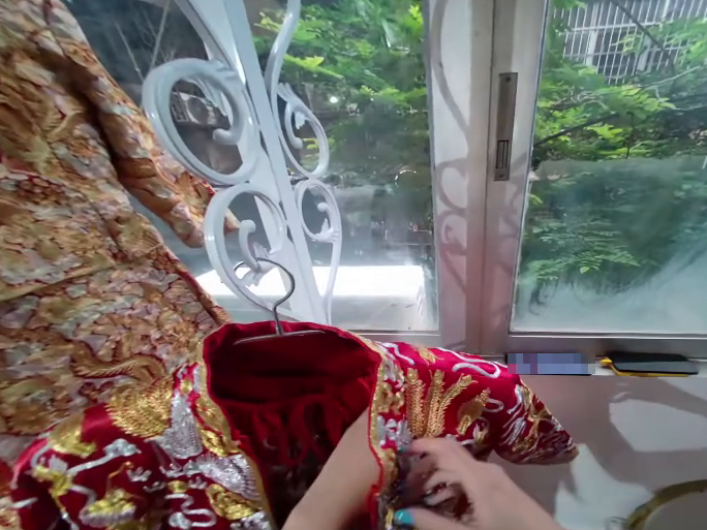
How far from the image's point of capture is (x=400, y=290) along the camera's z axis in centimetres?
116.0

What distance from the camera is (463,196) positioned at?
54.8 centimetres

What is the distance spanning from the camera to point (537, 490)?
85.4cm

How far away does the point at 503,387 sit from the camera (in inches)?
12.77

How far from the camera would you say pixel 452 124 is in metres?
0.50

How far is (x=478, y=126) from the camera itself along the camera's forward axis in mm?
490

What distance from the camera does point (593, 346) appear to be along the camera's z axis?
2.092ft

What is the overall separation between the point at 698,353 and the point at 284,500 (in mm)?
863

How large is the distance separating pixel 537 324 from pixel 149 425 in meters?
0.65

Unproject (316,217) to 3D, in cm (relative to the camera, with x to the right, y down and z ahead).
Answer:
(-4.0, -7.1, 40.7)

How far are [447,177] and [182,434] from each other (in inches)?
21.15

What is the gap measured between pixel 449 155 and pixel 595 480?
118.5 cm

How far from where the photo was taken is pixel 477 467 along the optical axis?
22.0 cm

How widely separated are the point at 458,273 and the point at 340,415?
0.42m

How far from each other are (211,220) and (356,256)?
44.7 cm

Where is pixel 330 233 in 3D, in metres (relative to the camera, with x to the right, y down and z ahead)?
(-0.026, -0.050, 0.425)

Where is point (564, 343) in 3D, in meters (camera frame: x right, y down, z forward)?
(0.468, 0.233, 0.649)

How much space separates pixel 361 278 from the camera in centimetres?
120.1
